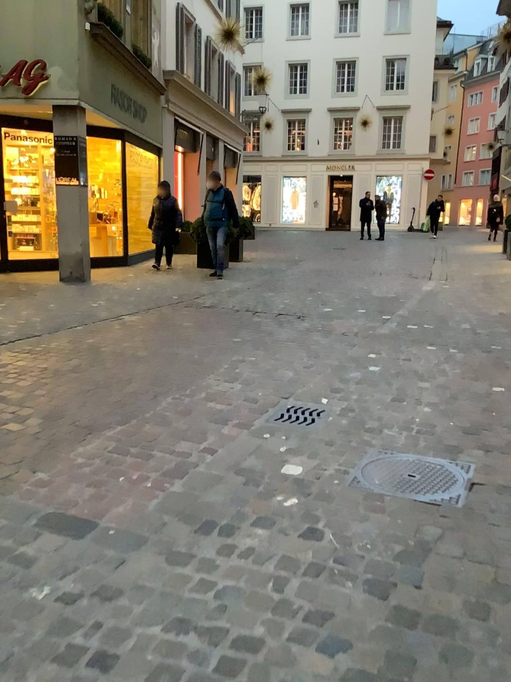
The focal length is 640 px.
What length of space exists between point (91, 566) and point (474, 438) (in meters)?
2.15

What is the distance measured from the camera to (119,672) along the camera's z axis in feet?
5.72

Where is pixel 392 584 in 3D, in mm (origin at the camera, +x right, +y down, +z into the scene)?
(452, 806, 2155)

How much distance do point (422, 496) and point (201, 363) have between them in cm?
246

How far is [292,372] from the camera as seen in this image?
15.7ft

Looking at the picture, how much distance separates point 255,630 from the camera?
1915mm

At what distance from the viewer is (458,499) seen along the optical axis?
277 cm

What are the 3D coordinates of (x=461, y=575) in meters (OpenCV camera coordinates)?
(0.70, 0.79, 2.21)

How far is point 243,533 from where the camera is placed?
250 centimetres

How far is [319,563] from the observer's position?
89.9 inches

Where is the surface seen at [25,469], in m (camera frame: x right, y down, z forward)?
(-1.08, 0.60, 3.03)

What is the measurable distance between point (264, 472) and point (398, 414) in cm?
119

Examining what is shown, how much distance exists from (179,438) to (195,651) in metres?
1.69

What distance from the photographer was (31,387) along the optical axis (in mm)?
4226

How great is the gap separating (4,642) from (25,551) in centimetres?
49

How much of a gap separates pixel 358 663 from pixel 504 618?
0.51 m

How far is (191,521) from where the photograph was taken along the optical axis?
102 inches

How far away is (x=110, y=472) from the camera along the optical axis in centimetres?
302
